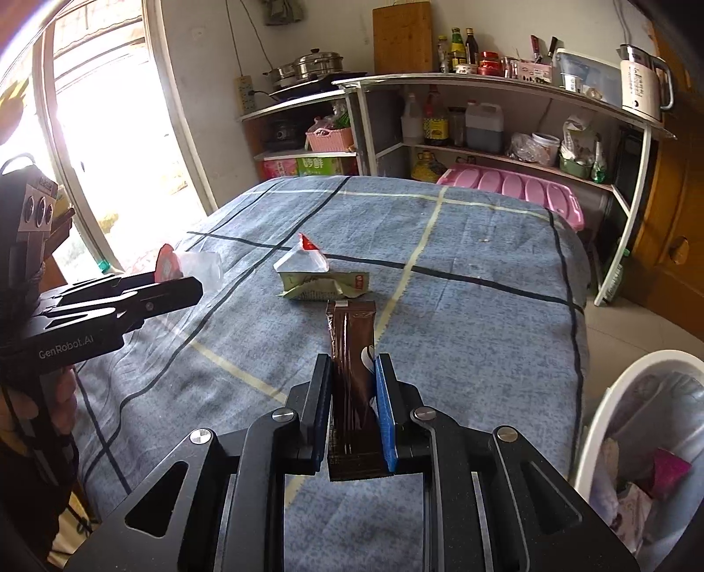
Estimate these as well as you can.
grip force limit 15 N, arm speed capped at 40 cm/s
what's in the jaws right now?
a shiny brown wrapper
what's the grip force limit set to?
15 N
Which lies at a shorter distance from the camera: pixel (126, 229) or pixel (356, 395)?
Pixel (356, 395)
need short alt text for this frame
A robot gripper works over a cloth-covered table in a room with kitchen shelves and a bin nearby.
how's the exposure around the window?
The window on the left is blown out to white, while the rest of the room is readable.
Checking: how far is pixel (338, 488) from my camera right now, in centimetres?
Approximately 12.6 cm
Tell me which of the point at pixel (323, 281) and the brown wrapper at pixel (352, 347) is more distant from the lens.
The point at pixel (323, 281)
